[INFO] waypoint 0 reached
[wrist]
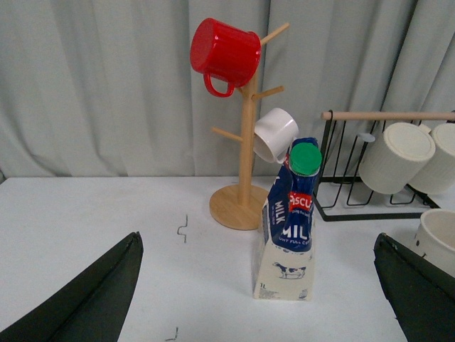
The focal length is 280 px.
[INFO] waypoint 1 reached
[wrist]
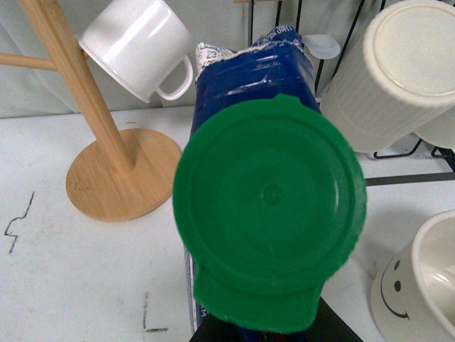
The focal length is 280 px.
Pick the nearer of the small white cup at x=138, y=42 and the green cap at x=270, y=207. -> The green cap.
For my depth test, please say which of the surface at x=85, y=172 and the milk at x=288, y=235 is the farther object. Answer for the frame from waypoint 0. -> The surface at x=85, y=172.
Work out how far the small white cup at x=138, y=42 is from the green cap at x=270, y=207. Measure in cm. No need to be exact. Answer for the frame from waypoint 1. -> Around 19 cm.
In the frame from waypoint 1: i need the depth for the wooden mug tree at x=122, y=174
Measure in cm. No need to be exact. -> Around 30 cm.
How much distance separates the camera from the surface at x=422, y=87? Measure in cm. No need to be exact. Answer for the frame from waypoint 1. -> Around 17 cm.
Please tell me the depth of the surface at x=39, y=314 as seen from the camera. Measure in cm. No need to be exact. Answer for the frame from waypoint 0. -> Around 6 cm.
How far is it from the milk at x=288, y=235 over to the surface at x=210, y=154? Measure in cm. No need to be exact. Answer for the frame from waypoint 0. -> Around 32 cm.
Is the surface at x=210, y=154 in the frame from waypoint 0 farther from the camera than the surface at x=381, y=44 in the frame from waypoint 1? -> Yep.
